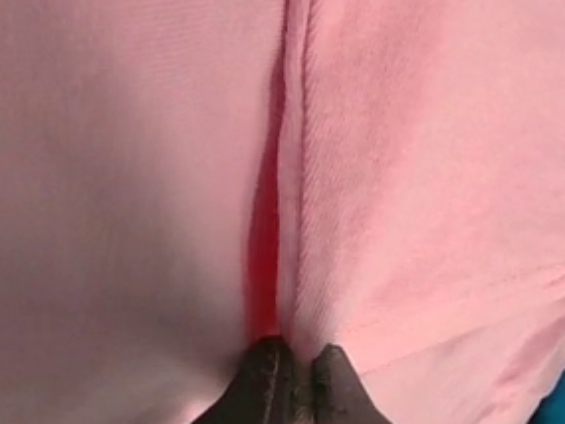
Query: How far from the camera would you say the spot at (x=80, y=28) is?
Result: approximately 0.084 meters
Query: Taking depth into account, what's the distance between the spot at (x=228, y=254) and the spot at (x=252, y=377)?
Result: approximately 0.020 meters
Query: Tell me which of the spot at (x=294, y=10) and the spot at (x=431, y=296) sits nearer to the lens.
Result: the spot at (x=294, y=10)
